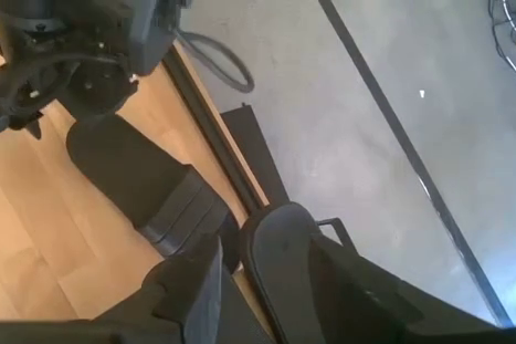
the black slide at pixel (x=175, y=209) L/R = Left
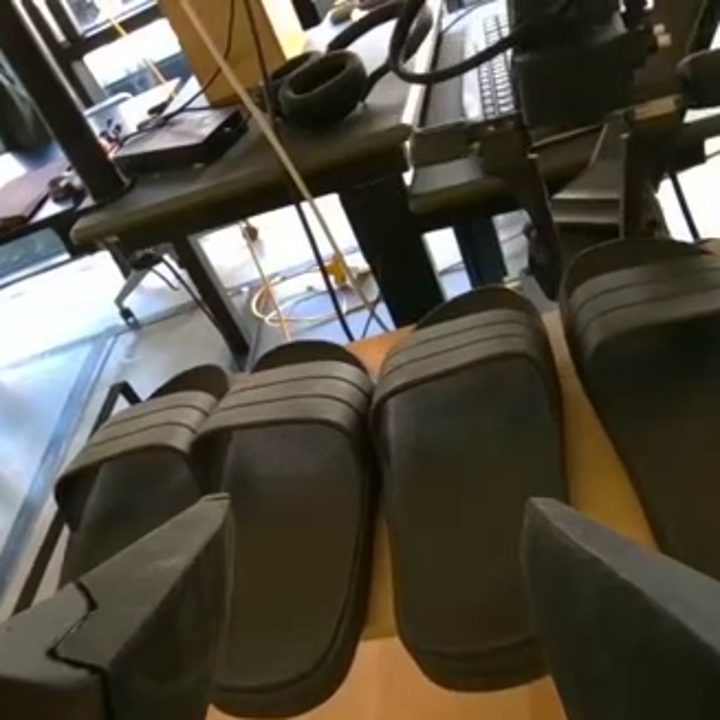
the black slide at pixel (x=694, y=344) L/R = Right
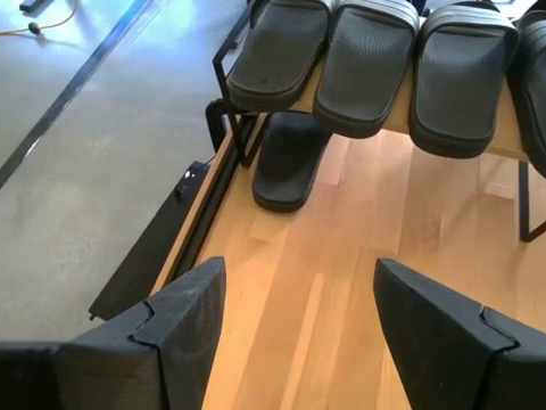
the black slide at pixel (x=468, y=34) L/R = Right
